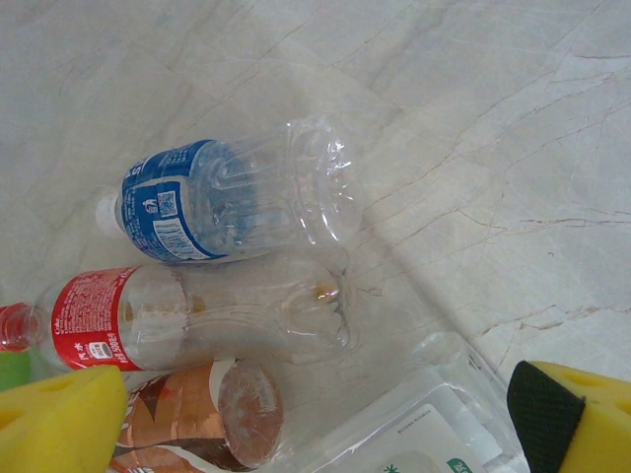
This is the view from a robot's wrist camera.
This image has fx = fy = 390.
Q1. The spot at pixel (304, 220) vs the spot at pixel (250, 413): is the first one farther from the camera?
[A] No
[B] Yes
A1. [A] No

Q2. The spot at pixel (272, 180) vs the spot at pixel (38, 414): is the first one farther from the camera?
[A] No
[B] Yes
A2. [B] Yes

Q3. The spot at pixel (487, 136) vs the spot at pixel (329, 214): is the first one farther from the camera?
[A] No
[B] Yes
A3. [B] Yes

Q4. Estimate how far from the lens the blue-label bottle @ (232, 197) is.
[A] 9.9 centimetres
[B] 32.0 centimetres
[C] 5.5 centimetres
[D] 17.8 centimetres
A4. [D] 17.8 centimetres

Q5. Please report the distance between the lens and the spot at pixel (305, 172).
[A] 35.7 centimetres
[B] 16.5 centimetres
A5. [B] 16.5 centimetres

